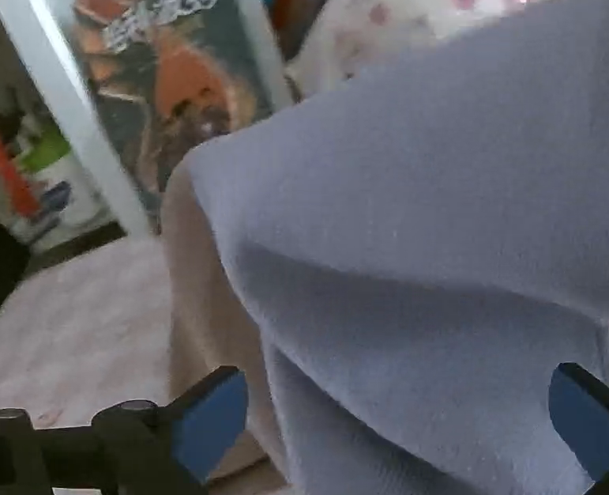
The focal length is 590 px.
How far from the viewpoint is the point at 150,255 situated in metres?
0.521

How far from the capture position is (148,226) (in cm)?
55.8

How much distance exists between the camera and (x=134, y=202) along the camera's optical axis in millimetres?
551

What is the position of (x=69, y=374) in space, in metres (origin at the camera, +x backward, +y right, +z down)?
(-0.421, -0.183, 0.096)

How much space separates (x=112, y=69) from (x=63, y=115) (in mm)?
72

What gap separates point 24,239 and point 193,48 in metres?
0.372

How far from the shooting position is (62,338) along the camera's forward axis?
0.473m

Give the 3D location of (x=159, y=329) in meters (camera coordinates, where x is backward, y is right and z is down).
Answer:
(-0.416, -0.105, 0.059)

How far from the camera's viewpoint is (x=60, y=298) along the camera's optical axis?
53.5 cm

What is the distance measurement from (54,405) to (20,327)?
16.4 cm

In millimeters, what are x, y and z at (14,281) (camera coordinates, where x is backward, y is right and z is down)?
(-629, -340, 40)

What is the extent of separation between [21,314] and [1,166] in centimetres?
15.9

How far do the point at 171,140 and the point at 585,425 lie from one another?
0.437m

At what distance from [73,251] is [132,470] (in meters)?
0.602

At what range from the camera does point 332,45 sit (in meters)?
0.432

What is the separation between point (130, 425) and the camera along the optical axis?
9.5cm

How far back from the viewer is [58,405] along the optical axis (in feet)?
1.295

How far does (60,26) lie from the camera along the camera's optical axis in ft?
1.581
